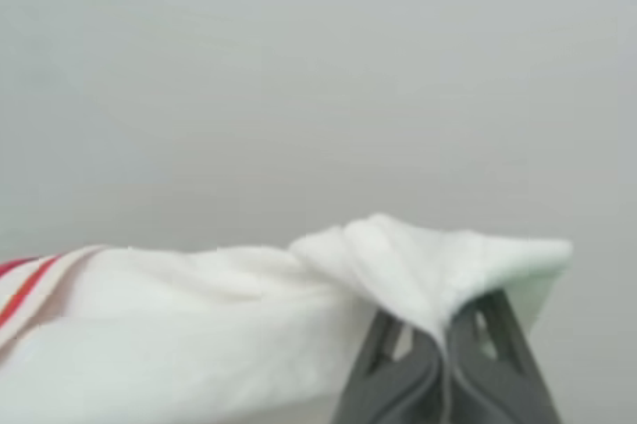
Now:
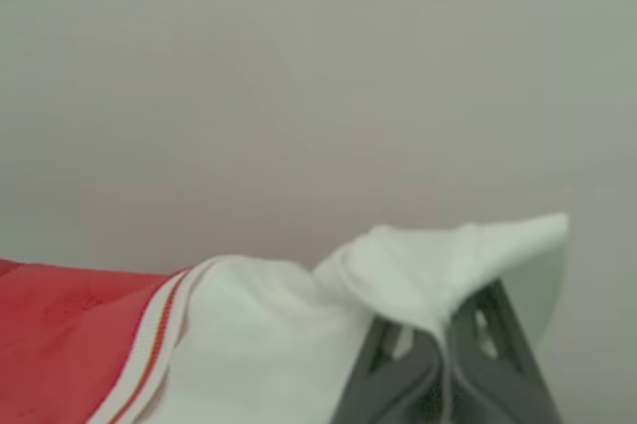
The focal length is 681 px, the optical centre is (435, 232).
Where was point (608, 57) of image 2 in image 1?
[491, 206]
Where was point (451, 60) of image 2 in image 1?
[410, 210]
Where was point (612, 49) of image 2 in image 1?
[493, 201]
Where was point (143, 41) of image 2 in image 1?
[239, 204]
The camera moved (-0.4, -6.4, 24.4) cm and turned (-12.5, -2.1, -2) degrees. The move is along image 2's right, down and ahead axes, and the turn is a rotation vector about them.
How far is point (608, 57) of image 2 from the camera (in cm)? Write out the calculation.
In image 1: (491, 206)
Lens distortion: small
With the camera's turn undone = (491, 206) rotated by (12.5, 2.1, 2) degrees = (522, 56)
Shift in x = 522 - 608 = -86 px
Pixels from centre = 522 - 435 = 87 px
Depth = (focal length * move right - pixels from centre * move ahead) / shift = (681 * (-0.4) - 87 * 24.4) / (-86) = (-272.4 - 2122.8) / (-86) = -2395.2 / (-86) = 27.9 cm
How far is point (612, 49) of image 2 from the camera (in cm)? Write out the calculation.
In image 1: (493, 201)
Lens distortion: small
With the camera's turn undone = (493, 201) rotated by (12.5, 2.1, 2) degrees = (525, 50)
Shift in x = 525 - 612 = -87 px
Pixels from centre = 525 - 435 = 90 px
Depth = (focal length * move right - pixels from centre * move ahead) / shift = (681 * (-0.4) - 90 * 24.4) / (-87) = (-272.4 - 2196) / (-87) = -2468.4 / (-87) = 28.4 cm
